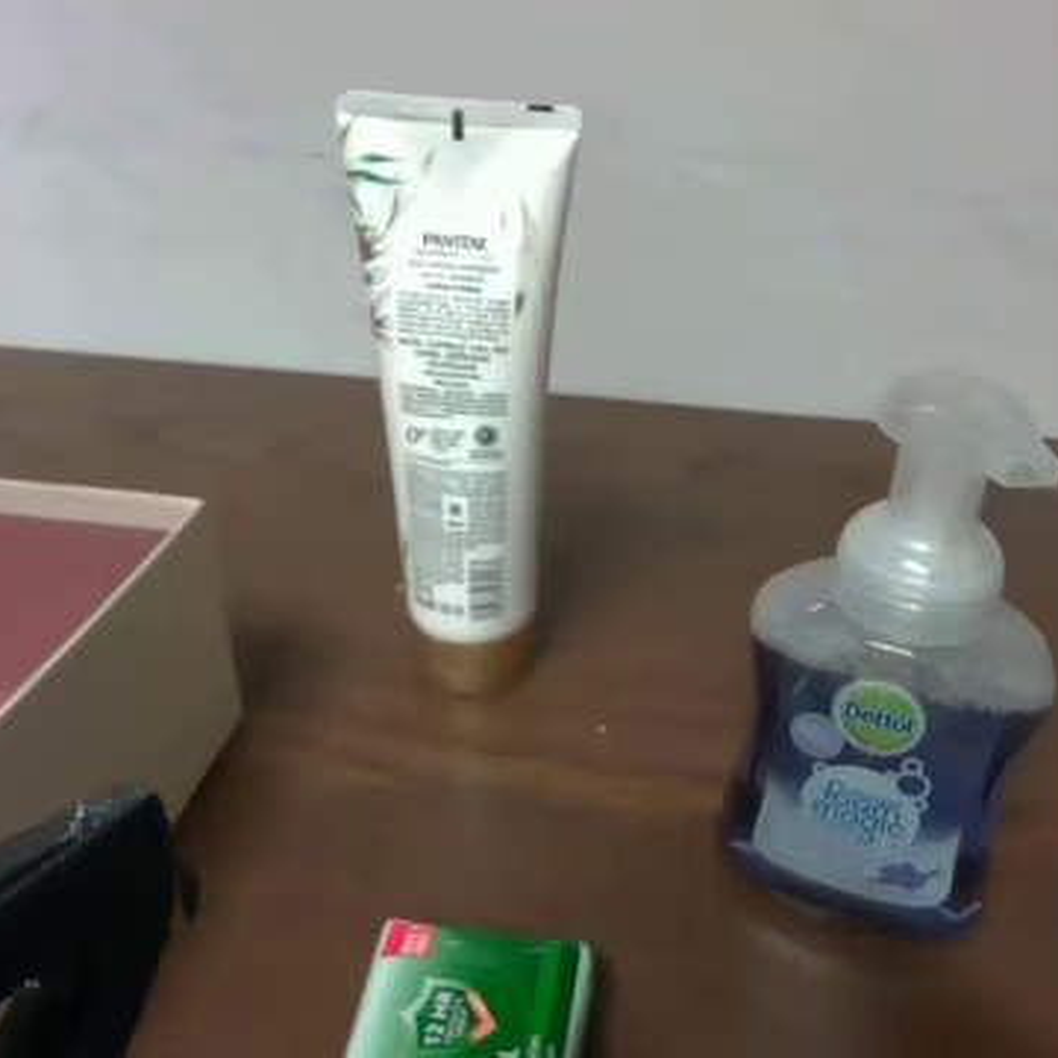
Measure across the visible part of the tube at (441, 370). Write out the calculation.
Real size ≈ 18.8 cm
Edge pixels: (423, 636), (460, 100)
Apparent size = √((460 − 423)² + (636 − 100)²) = 537 px
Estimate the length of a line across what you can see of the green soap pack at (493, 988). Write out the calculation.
Real size ≈ 5.6 cm
Edge pixels: (365, 988), (589, 988)
Apparent size = 589 − 365 = 224 px
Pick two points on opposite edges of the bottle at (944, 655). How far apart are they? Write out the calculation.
Real size ≈ 7.8 cm
Edge pixels: (757, 604), (1052, 685)
Apparent size = √((1052 − 757)² + (685 − 604)²) = 306 px
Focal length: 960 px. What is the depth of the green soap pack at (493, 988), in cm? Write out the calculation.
Distance from the camera = focal length × real size / apparent size = 960 × 5.6 / 224 = 24.0 cm
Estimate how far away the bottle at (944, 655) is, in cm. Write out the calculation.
Distance from the camera = focal length × real size / apparent size = 960 × 7.8 / 306 = 24.5 cm
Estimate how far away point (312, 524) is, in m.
0.475
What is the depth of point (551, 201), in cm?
29.5
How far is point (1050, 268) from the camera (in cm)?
54.3
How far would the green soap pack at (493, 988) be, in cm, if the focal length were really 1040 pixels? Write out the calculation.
Distance from the camera = focal length × real size / apparent size = 1040 × 5.6 / 224 = 26.0 cm
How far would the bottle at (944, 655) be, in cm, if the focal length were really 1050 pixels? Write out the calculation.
Distance from the camera = focal length × real size / apparent size = 1050 × 7.8 / 306 = 26.8 cm
